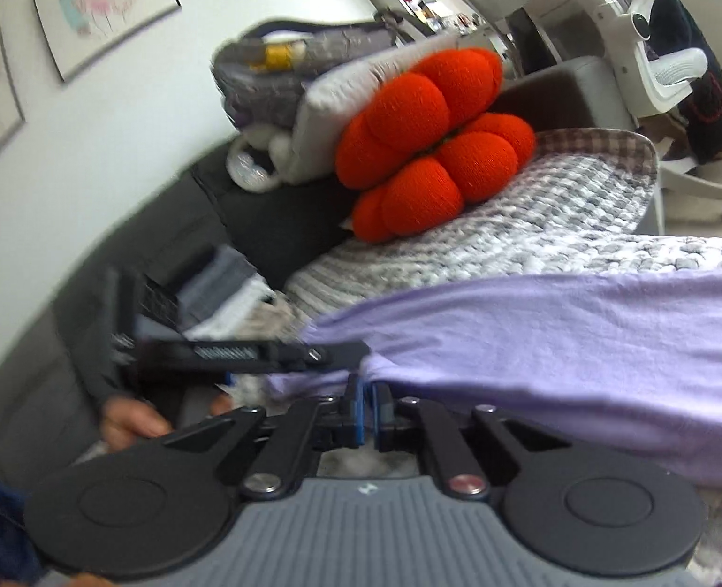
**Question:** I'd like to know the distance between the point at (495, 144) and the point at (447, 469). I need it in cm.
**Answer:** Best guess: 50.1 cm.

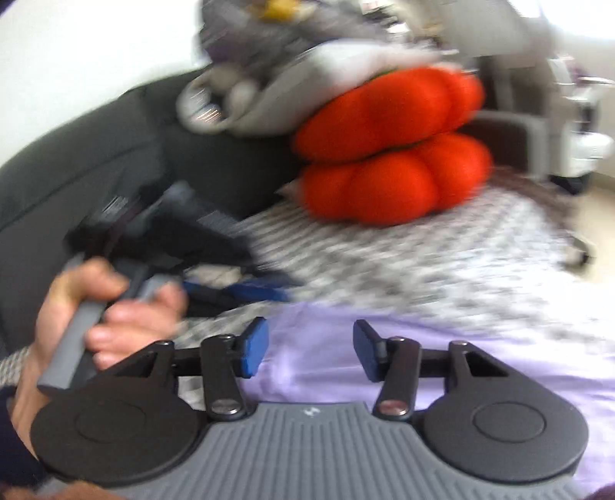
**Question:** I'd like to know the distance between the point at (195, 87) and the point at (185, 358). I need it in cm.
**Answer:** Best guess: 67.2 cm.

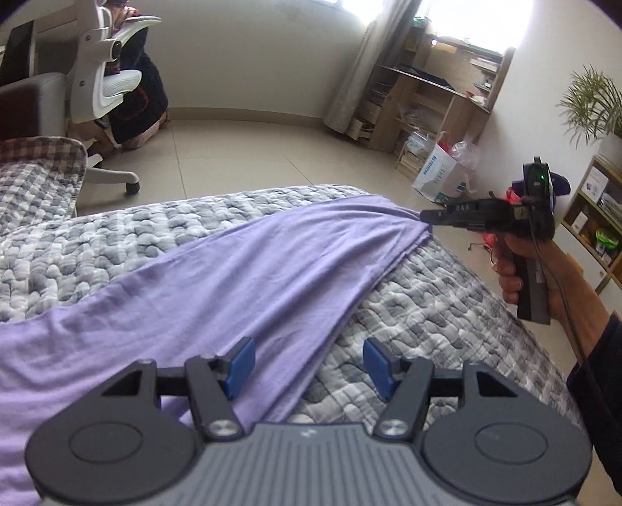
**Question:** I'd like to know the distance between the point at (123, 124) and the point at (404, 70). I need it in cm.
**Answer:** Best guess: 203.2 cm.

